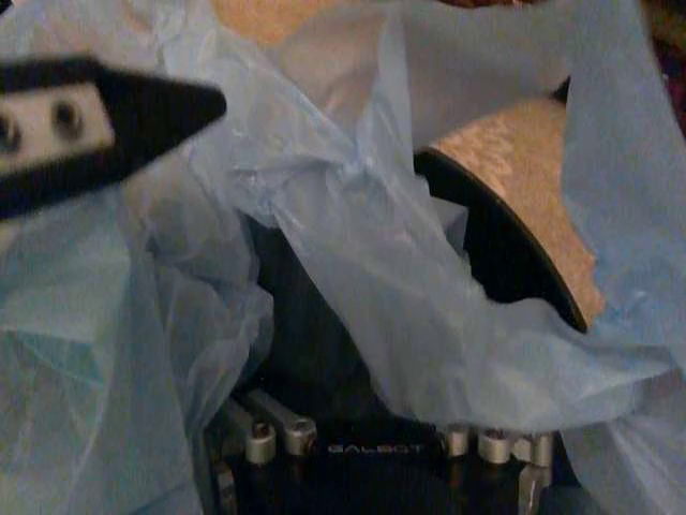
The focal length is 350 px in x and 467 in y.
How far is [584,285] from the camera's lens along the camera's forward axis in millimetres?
516

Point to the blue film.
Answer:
[354, 237]
